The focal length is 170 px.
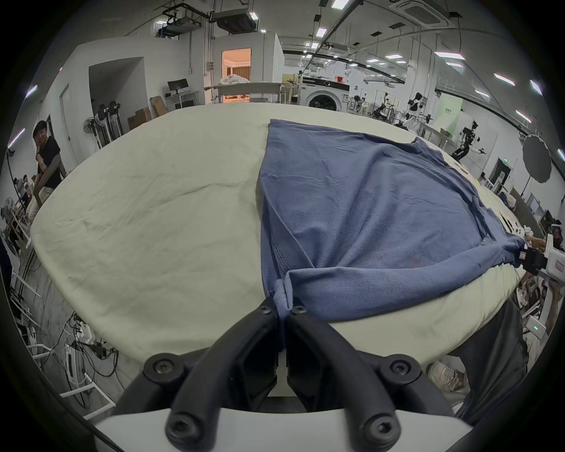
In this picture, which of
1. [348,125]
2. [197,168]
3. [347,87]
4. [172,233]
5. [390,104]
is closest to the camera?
[172,233]

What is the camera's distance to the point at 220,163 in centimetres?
22.5

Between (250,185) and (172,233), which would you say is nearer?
(172,233)

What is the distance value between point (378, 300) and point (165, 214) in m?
0.215

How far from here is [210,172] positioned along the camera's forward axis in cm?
20.6

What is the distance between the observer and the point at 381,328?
9.9cm

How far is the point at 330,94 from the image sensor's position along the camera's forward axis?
154.4 cm

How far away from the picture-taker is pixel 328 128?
0.385 m

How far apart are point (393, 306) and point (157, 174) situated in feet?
1.096

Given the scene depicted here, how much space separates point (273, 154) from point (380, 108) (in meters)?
9.276

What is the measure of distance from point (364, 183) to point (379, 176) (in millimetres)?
50

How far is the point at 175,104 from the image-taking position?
3.872 meters

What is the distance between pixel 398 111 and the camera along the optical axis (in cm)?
460.8

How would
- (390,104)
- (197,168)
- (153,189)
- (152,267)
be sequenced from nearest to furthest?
(152,267) < (153,189) < (197,168) < (390,104)

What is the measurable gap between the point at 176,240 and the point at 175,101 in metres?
6.600

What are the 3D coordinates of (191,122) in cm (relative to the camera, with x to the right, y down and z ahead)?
(-32.0, -36.2, 45.0)

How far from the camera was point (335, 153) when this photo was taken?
28.0 centimetres

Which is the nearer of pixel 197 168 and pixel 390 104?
pixel 197 168

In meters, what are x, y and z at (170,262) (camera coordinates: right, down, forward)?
(-0.095, 0.031, 0.119)

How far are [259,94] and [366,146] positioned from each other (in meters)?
7.013

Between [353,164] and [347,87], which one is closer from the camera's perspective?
[353,164]

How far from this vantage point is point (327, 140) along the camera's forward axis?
1.090 ft

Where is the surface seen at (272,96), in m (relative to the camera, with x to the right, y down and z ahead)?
(-0.408, -4.995, 5.122)
